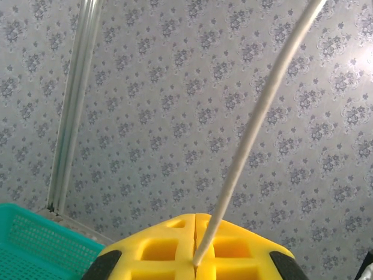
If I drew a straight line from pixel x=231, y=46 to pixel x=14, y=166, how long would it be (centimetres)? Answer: 68.0 centimetres
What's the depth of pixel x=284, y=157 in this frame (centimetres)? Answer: 61.9 centimetres
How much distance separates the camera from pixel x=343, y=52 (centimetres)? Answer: 53.4 centimetres
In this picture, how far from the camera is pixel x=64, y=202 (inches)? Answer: 34.3 inches
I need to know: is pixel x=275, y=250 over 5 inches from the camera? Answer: no
